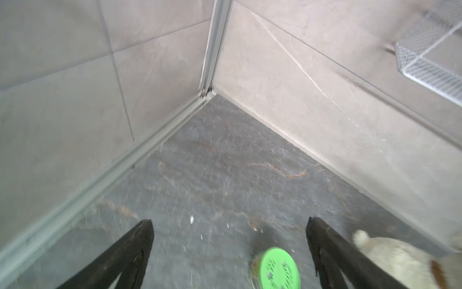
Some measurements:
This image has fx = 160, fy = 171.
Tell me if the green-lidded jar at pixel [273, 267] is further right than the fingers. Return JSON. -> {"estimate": true}
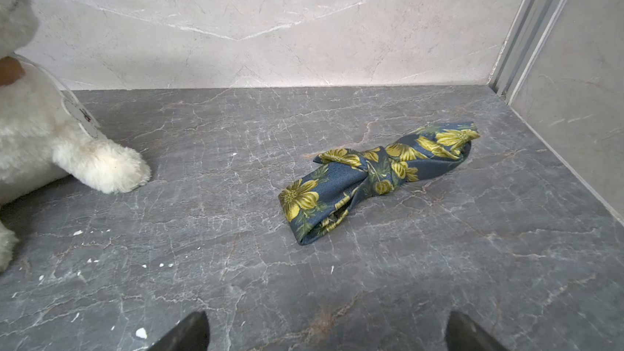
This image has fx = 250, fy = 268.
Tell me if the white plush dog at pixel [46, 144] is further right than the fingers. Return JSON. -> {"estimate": false}
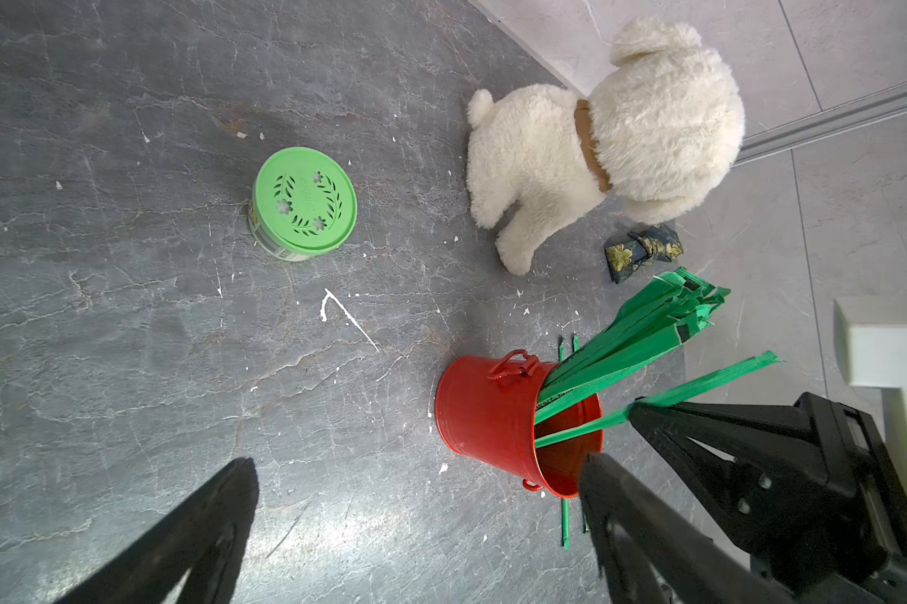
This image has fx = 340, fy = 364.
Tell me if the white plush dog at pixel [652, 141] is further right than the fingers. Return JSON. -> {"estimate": true}
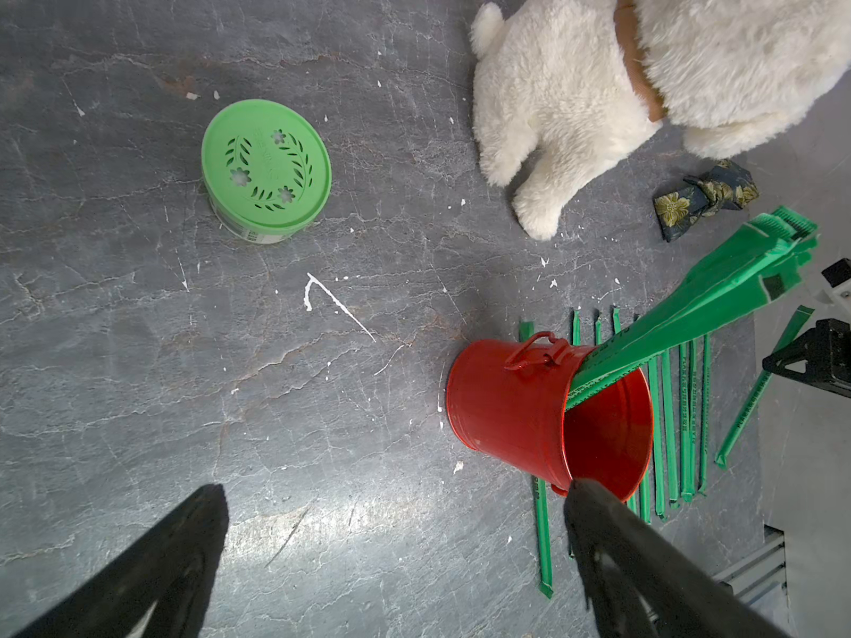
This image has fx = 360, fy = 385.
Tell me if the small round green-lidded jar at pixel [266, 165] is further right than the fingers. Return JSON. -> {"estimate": false}
